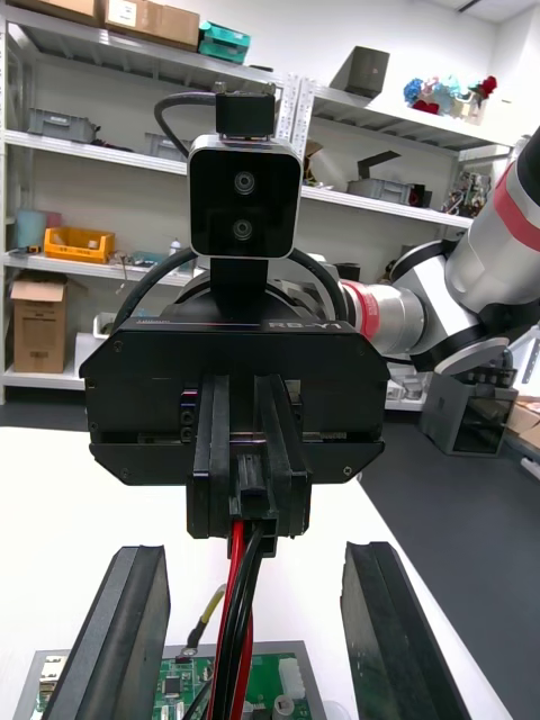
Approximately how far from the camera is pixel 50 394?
2.672 metres

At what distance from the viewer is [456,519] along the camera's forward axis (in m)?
2.011

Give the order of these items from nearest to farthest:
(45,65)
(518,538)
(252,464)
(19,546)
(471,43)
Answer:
1. (252,464)
2. (19,546)
3. (518,538)
4. (45,65)
5. (471,43)

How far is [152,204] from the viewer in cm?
268.1

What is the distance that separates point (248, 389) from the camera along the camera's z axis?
0.550ft

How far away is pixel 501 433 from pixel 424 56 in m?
2.383

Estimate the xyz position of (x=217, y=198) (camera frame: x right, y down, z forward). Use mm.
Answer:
(-18, -61, 167)

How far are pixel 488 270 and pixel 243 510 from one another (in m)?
0.295

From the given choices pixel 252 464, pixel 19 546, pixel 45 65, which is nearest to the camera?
pixel 252 464

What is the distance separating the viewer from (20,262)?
226.2cm

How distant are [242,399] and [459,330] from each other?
245 mm

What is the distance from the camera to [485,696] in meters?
0.474

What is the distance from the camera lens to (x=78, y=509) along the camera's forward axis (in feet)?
2.149

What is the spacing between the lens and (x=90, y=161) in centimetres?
254.9

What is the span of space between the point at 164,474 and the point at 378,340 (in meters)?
0.219

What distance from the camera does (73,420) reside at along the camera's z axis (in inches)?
95.18

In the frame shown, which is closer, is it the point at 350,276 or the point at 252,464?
the point at 252,464

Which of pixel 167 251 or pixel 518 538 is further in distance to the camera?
pixel 167 251

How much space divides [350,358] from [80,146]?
2470 mm

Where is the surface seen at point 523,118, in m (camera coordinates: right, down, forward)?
(1.487, -1.386, 2.519)

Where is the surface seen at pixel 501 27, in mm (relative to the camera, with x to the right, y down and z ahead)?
(1470, -2073, 2733)

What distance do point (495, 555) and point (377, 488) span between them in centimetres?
56.4
